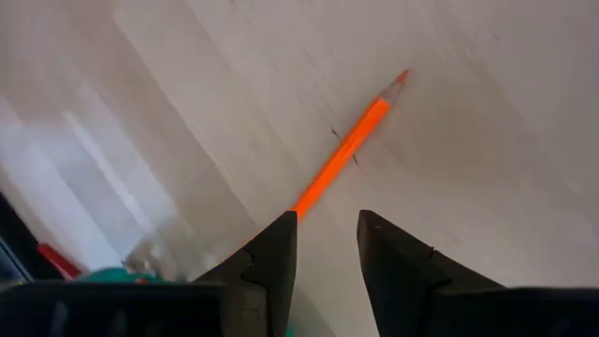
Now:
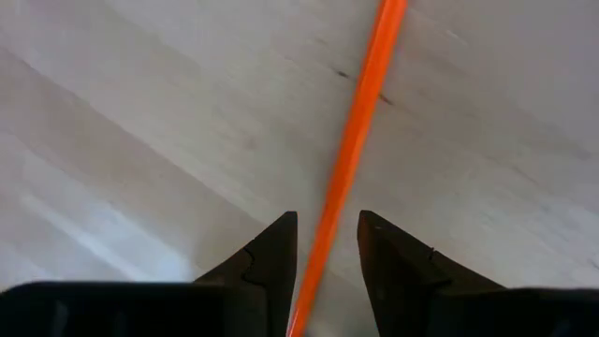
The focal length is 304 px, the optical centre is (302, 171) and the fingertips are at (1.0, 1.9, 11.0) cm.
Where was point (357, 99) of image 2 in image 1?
[338, 151]
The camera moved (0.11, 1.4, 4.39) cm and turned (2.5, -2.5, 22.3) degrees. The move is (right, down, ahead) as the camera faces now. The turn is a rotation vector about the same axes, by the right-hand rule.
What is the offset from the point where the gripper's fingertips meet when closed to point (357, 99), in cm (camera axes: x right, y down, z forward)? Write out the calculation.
In image 1: (338, 151)
Lens distortion: small
Without the rotation = (338, 151) rotated by (-2.5, 2.5, -22.3) degrees = (343, 149)
Parallax in y = 149 - 99 = 50 px
Pixels from centre = 149 - 171 = -22 px
Depth = (focal length * move down - pixels from centre * move ahead) / parallax = (304 * 1.4 - (-22) * 4.39) / 50 = (425.6 - (-96.58)) / 50 = 522.18 / 50 = 10.4 cm
Right of the camera = (x - centre x) * depth / focal length = (357 - 302) * 10.4 / 304 = 1.9 cm
Down from the camera = (y - centre y) * depth / focal length = (99 - 171) * 10.4 / 304 = -2.5 cm
From the fingertips = (right, down, depth) - fingertips = (1.9, -2.5, 10.4) - (1.0, 1.9, 11.0) = (0.9, -4.4, -0.6) cm
Between the fingers? no
